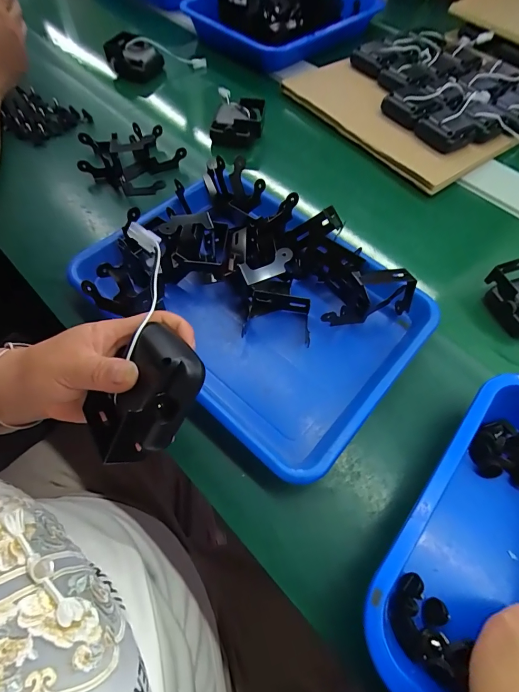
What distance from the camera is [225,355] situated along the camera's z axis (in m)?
0.364

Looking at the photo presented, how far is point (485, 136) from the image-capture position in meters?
0.538

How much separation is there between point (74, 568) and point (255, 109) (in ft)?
1.965

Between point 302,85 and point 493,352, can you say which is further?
point 302,85

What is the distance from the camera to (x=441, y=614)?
0.258 meters

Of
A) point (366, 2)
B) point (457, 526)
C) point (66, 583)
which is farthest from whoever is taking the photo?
point (366, 2)

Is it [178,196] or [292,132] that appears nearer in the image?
[178,196]

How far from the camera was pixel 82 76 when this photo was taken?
73.3cm

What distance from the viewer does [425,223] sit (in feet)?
1.594

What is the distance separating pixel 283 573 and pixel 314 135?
1.927 ft

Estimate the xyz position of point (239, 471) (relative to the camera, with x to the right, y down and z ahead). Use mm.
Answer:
(-17, 109, 312)

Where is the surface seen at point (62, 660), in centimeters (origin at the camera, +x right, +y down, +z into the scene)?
(-9.9, 15.8, 18.4)

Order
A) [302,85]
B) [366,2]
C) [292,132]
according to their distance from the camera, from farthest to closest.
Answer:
1. [366,2]
2. [302,85]
3. [292,132]

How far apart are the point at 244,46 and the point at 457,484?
774 mm

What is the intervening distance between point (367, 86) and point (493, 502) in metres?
0.676

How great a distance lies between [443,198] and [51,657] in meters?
0.603

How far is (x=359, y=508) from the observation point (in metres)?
0.301

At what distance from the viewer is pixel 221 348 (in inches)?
14.43

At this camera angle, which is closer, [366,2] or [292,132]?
[292,132]

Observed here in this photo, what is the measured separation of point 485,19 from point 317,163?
1.551 feet

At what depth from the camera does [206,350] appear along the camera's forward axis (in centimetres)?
36.6

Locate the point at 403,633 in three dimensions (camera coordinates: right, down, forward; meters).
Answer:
(0.102, 0.203, 0.255)

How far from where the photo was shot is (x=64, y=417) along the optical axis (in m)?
0.269
